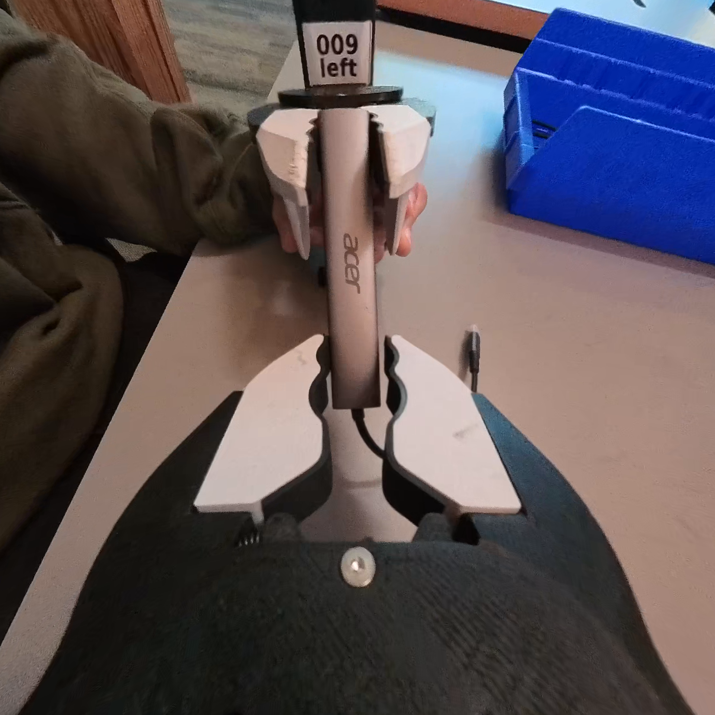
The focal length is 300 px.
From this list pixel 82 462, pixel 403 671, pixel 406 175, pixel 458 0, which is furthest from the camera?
pixel 458 0

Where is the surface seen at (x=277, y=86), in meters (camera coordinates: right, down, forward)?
(-0.101, -0.341, 0.378)

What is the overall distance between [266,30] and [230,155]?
2.729m

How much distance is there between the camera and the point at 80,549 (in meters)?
0.159

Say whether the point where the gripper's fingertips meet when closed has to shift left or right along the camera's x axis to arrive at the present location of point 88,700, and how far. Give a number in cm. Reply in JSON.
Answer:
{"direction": "left", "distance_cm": 3.4}

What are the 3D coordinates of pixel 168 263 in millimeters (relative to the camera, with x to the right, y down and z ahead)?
(-192, -95, 306)

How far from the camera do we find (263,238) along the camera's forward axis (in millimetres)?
267

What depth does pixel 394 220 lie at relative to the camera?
13.7cm

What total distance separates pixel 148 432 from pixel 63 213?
0.777ft

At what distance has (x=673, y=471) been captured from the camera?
22.0cm

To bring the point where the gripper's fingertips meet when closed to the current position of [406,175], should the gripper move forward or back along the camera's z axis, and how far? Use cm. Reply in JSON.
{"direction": "back", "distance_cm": 4.2}

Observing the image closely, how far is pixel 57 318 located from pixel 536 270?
398mm

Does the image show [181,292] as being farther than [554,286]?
No

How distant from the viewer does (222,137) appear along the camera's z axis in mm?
223

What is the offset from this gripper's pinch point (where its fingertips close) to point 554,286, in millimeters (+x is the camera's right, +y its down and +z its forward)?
(188, -60, 142)

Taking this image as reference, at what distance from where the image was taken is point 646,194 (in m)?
0.275

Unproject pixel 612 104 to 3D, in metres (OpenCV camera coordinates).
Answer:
(0.313, -0.311, 0.368)

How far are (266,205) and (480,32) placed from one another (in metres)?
0.592

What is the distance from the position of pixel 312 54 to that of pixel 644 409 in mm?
345

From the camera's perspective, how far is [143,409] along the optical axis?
0.193m

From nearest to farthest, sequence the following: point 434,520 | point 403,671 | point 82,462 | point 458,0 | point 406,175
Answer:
point 403,671 → point 434,520 → point 406,175 → point 82,462 → point 458,0

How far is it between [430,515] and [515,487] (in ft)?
0.071

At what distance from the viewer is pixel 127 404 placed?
193mm

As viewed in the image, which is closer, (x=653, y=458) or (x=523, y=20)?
(x=653, y=458)

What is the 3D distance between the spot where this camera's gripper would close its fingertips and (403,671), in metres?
0.116

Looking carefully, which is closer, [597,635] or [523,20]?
[597,635]

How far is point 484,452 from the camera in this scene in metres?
0.075
